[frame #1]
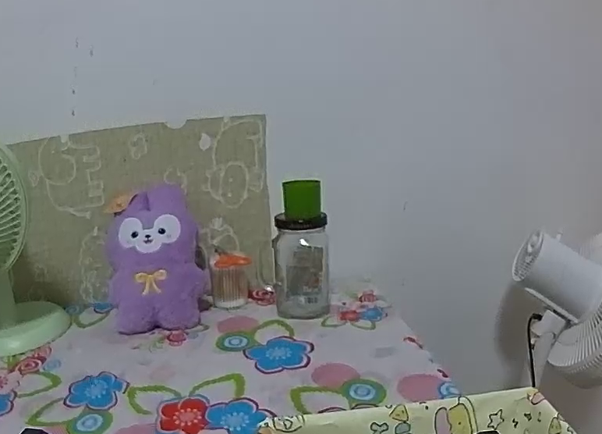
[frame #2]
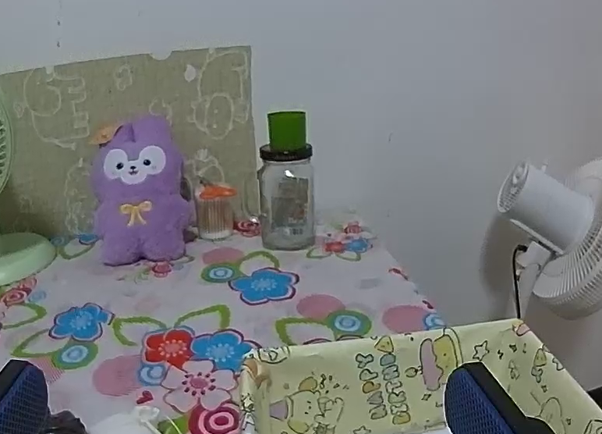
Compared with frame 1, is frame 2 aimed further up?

no

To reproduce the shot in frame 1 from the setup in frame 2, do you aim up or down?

up

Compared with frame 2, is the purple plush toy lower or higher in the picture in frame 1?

lower

